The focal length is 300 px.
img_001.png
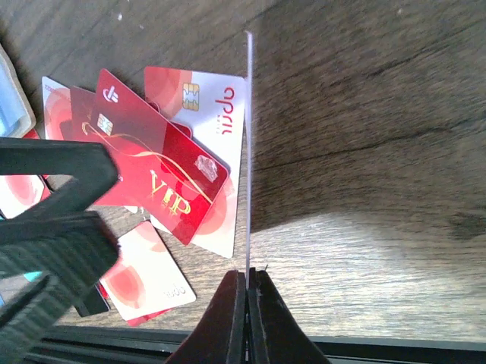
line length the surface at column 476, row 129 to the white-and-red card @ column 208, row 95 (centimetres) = 9
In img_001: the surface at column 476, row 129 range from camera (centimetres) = 8
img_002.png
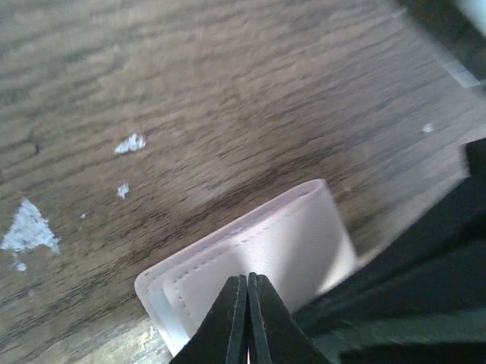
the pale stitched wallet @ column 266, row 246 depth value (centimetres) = 11
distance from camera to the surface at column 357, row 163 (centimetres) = 14
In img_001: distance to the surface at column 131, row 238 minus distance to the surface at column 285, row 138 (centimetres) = 7
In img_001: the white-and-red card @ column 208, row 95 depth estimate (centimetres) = 12
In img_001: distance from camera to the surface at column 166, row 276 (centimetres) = 18
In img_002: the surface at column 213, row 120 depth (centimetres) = 11
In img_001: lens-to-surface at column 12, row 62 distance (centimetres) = 19
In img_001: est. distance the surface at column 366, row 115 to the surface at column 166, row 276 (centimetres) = 14
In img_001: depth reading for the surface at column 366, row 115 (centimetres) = 10
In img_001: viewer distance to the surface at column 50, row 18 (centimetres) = 16
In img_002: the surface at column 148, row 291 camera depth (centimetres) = 10
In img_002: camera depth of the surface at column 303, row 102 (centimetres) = 13
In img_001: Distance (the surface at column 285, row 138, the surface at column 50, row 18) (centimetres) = 15
